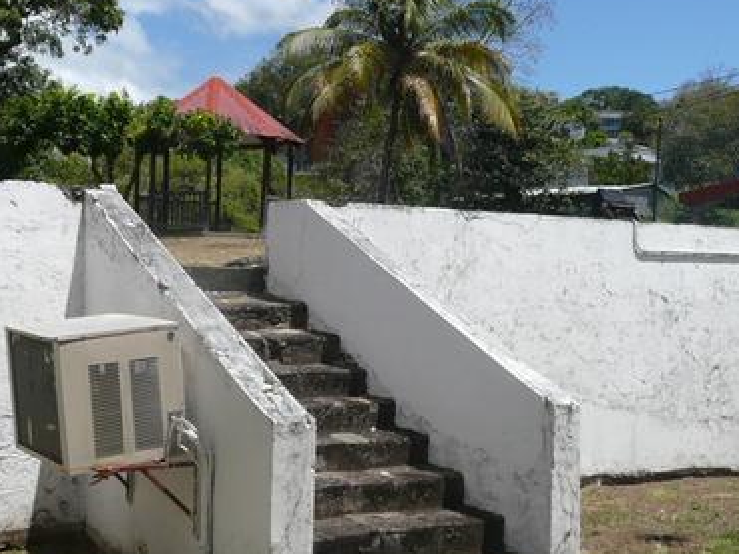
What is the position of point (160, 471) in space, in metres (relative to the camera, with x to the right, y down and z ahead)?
(-0.95, 0.89, 5.02)

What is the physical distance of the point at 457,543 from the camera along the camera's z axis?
5166 mm

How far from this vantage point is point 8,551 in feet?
18.7

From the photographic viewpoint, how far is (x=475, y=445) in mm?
5499

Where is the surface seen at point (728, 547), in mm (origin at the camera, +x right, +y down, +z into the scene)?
(2014, 1519, 6319)

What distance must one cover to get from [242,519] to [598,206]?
11.4m

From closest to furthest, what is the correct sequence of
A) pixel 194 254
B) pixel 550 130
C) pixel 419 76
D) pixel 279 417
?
pixel 279 417
pixel 194 254
pixel 419 76
pixel 550 130

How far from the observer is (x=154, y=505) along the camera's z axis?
516cm

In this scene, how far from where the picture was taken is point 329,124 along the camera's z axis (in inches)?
796

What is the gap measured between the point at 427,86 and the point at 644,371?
39.9ft

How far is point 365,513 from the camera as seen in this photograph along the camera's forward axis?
17.2 ft

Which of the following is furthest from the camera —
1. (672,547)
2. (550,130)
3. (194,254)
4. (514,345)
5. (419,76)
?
(550,130)

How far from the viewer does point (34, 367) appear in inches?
186

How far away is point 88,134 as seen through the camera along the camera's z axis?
20216mm

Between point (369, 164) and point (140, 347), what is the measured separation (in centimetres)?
2425

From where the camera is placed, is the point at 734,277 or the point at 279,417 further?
the point at 734,277

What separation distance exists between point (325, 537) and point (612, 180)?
31817 mm

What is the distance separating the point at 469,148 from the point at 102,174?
8.13m

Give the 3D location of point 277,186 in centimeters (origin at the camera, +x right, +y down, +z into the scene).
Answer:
(-280, -276, 3375)

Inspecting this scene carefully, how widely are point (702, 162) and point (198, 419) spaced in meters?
25.1

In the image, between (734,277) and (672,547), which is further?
(734,277)

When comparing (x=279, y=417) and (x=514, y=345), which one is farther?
(x=514, y=345)

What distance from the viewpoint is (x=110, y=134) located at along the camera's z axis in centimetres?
2009
